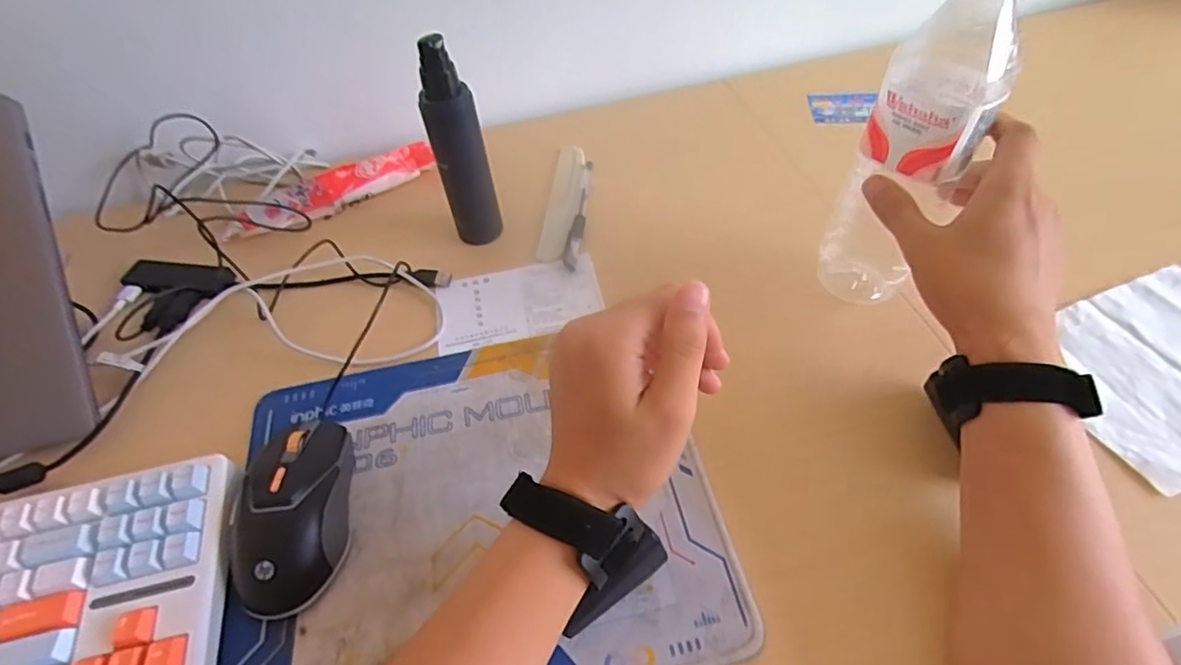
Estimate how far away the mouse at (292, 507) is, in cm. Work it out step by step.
Edges: (298, 425), (284, 618)
Physical size ~ 11.7 cm
Size in pixels = sqrt((298 - 284)**2 + (618 - 425)**2) = 194 px
Focal length ~ 620 px
Distance from the camera = focal length * physical size / size in pixels = 620 * 11.7 / 194 = 37.4 cm
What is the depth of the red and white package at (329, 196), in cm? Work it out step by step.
Edges: (223, 237), (431, 148)
Physical size ~ 21.8 cm
Size in pixels = sqrt((431 - 223)**2 + (237 - 148)**2) = 226 px
Distance from the camera = focal length * physical size / size in pixels = 620 * 21.8 / 226 = 59.8 cm
